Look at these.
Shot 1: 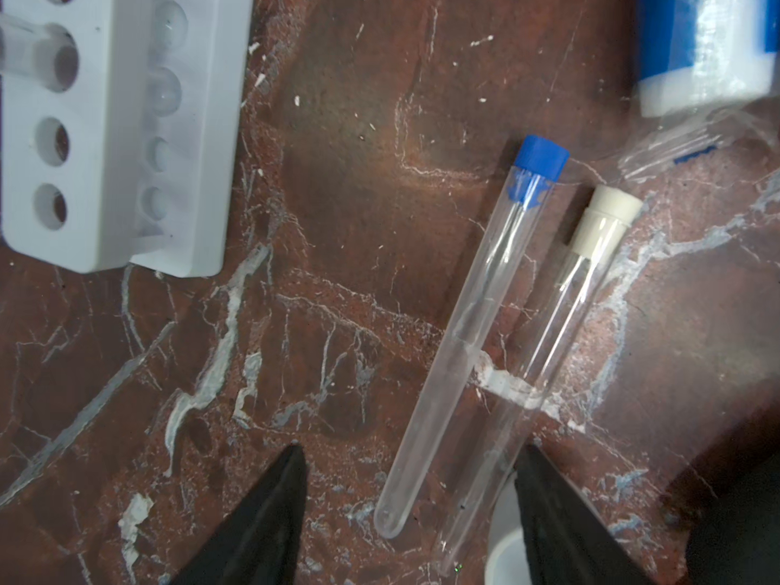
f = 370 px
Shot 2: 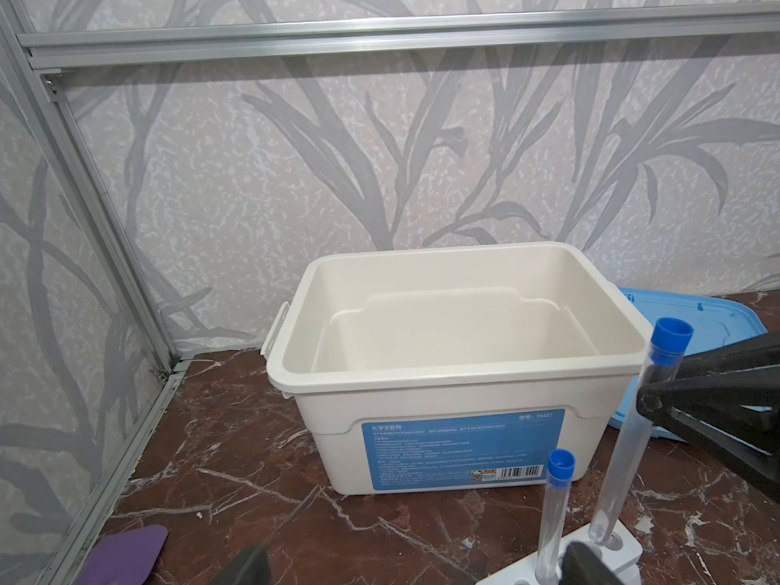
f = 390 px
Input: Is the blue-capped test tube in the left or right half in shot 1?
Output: Right
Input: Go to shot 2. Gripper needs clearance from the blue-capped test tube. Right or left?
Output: Left
